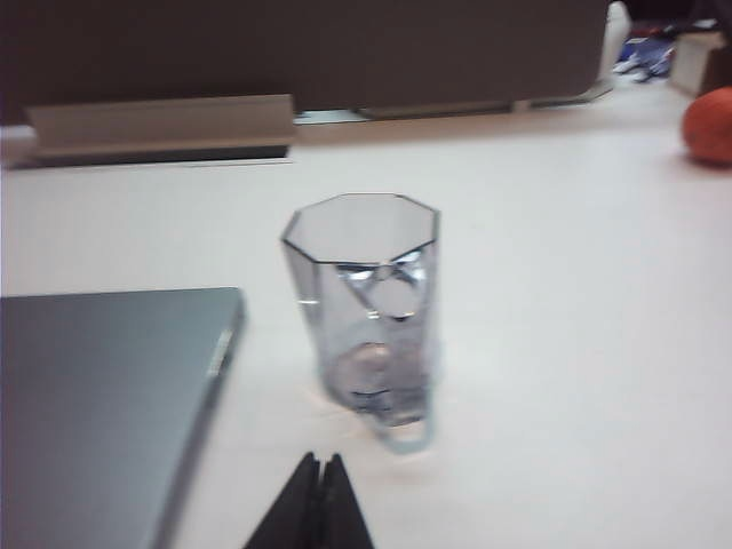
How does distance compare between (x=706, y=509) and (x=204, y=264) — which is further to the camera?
(x=204, y=264)

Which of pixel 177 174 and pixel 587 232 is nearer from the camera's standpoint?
pixel 587 232

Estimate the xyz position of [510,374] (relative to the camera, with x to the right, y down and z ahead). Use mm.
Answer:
(82, 60, 309)

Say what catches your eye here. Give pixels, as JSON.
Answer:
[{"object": "water cup", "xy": [364, 307]}]

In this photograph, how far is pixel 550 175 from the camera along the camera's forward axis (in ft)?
1.807

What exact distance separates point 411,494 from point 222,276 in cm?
24.8

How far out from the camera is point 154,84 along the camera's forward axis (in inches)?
28.07

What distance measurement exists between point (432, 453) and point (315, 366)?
3.79 inches

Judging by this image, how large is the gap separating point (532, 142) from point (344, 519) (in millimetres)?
625

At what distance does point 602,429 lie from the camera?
272 mm

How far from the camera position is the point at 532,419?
0.280 metres

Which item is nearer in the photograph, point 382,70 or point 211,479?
point 211,479

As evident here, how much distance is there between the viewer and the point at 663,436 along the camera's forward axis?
10.46 inches

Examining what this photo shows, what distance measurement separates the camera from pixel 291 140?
0.708m

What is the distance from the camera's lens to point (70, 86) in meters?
0.718

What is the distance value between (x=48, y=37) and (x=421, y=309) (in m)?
0.708

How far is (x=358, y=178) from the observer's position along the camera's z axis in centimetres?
57.5

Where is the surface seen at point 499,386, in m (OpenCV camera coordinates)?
(0.073, 0.066, 0.302)
